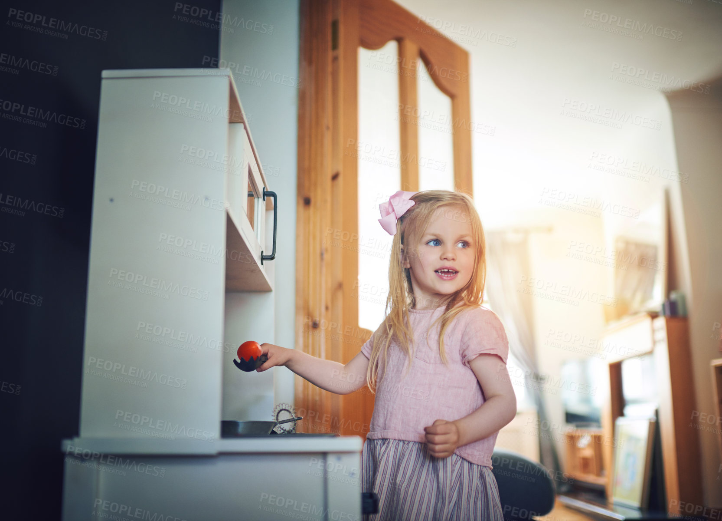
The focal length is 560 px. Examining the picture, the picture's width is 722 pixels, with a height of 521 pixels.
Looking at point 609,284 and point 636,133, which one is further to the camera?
point 609,284

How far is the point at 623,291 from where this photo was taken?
15.5 ft

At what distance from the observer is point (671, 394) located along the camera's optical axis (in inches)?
144

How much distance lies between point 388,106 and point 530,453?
4.76 metres

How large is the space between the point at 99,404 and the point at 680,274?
4.06 meters

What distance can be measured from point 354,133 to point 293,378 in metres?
0.88

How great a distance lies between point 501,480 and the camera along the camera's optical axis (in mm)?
1524

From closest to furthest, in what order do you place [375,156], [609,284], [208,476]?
[208,476]
[375,156]
[609,284]

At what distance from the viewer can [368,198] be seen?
2088 mm

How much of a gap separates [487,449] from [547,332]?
5420mm

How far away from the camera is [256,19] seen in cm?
204

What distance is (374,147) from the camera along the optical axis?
215cm

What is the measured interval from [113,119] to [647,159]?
4.42m

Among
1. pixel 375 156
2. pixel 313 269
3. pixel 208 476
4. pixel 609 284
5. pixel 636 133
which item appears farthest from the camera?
pixel 609 284

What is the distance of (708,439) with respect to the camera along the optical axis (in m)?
3.54

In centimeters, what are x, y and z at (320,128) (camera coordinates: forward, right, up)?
(191, -14, 45)

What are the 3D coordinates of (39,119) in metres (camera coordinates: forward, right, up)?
(1.05, -0.60, 0.26)

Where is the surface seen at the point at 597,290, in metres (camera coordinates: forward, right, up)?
(6.07, 2.54, -0.32)

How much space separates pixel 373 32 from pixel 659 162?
302 cm

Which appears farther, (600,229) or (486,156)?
(600,229)

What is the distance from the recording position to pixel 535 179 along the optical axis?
5367mm

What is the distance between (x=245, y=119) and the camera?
1.11 meters

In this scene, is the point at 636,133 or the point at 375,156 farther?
the point at 636,133
